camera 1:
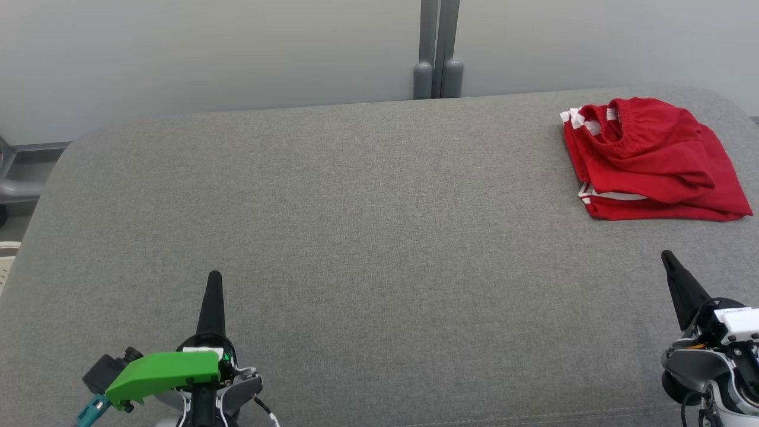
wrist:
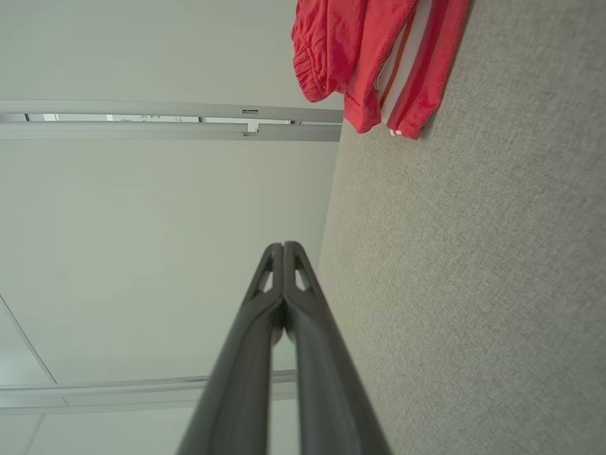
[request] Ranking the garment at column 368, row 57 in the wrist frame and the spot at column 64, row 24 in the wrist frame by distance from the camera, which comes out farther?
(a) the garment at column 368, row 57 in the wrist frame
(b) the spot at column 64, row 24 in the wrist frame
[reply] b
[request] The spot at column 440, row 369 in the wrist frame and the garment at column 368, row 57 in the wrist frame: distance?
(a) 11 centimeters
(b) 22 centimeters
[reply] b
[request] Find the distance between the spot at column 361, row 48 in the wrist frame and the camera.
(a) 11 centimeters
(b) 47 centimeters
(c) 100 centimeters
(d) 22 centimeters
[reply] d
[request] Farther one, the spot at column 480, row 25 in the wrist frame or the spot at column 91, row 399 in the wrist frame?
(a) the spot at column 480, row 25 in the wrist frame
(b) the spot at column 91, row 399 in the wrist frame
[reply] b
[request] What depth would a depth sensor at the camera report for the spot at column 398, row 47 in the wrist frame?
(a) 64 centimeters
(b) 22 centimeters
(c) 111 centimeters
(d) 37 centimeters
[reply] b
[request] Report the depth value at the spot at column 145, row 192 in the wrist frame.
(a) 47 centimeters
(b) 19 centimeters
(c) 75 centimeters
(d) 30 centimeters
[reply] c
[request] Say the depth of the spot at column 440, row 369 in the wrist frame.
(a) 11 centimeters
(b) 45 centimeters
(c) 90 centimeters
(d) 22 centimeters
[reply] d
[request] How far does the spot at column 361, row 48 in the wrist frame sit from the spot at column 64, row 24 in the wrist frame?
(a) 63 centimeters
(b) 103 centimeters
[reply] a
